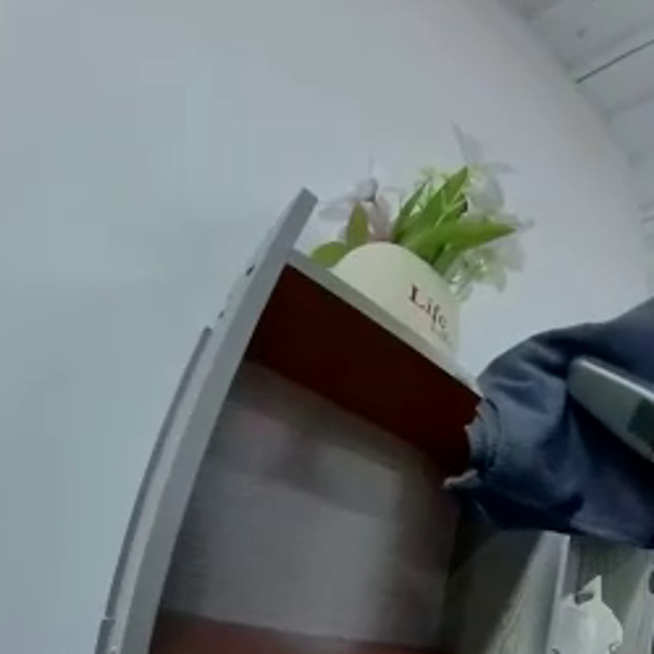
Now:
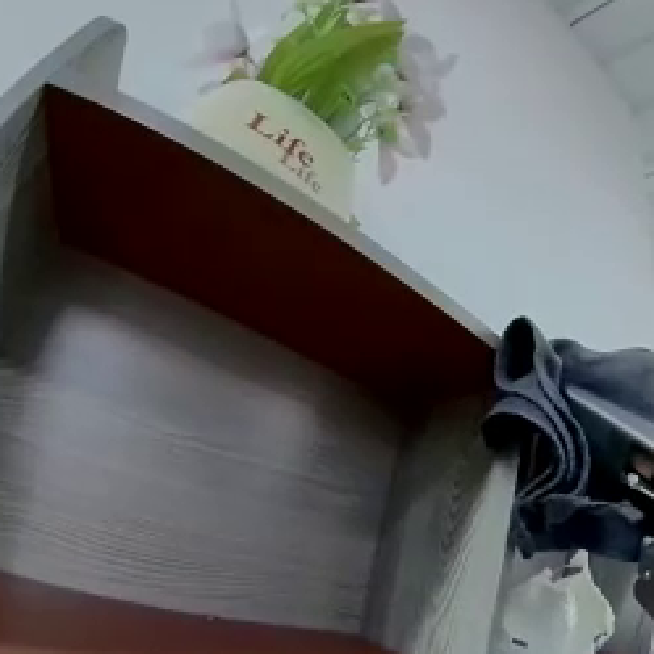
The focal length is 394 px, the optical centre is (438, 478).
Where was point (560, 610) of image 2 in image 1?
[584, 625]
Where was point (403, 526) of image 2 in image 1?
[469, 565]
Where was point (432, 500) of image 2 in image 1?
[494, 546]
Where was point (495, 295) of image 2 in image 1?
hidden
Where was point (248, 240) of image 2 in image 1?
[399, 376]
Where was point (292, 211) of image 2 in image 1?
[444, 370]
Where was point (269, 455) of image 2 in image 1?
[377, 514]
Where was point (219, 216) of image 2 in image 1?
[384, 361]
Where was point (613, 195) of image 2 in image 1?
[616, 256]
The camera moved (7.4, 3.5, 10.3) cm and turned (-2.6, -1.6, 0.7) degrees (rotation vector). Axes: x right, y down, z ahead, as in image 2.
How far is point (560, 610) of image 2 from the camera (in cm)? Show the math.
In image 1: (584, 625)
Lens distortion: too large to triangulate
Estimated depth ≈ 30.8 cm
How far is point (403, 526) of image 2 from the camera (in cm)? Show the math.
In image 1: (469, 565)
Lens distortion: small
With the camera's turn undone = (469, 565) rotated by (2.6, 1.6, -0.7) degrees = (481, 546)
Disparity in x = 481 − 403 = 78 px
Pixels from centre = 481 − 438 = 43 px
Depth = (focal length × move right − pixels from centre × move ahead) ÷ disparity = (394 × 7.4 − 43 × 10.3) ÷ 78 = (2915.6 − 442.9) ÷ 78 = 2472.7 ÷ 78 = 31.7 cm
